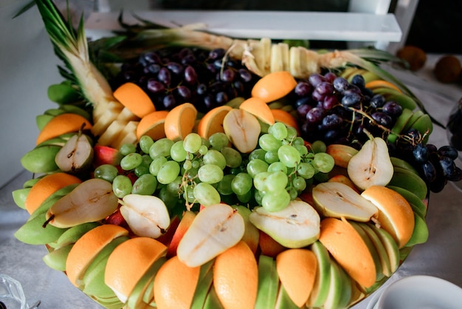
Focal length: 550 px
The real width of the green grape seen at (275, 200) is roughly 2.0 cm.
The actual length of the green grape seen at (275, 200) is close to 3.0 cm.
The orange wedge seen at (348, 250) lies at roughly 53.3 cm from the camera.
